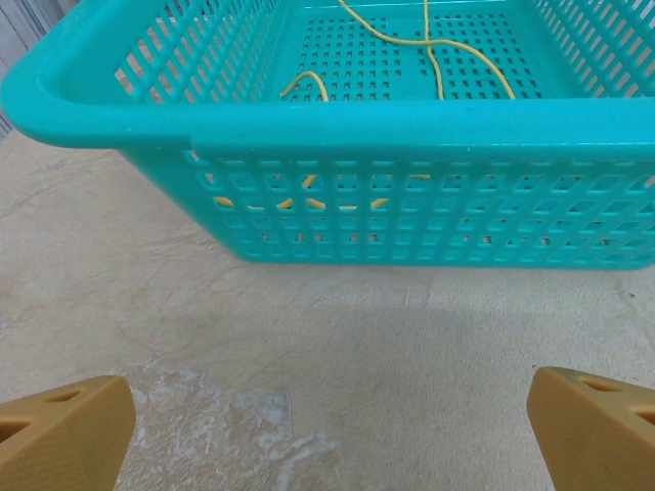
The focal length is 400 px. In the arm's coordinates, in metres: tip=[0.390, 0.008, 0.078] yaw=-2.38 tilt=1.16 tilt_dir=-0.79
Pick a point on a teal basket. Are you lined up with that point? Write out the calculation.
Teal basket: at (412, 159)
Where the gripper would land if lowered vertically: (336, 452)
Offset right in the image ≈ 0.021 m
Offset up in the image ≈ 0.037 m
Image right, in the arm's axes = (cos(yaw), sin(yaw)) = (cos(-2.38), sin(-2.38)) = (-0.724, -0.690)
Image up, in the arm's axes = (-sin(yaw), cos(yaw)) = (0.690, -0.724)
Move = offset right · image right + offset up · image up = 0.021 · (-0.724, -0.690) + 0.037 · (0.690, -0.724) = (0.010, -0.041) m
Goal = tip + move = (0.390, 0.008) + (0.010, -0.041) = (0.400, -0.033) m
Length of the move = √(0.010² + (-0.041)²) = 0.042 m
Lined up (within 0.02 m)? 0.042 ≥ 0.02, so no
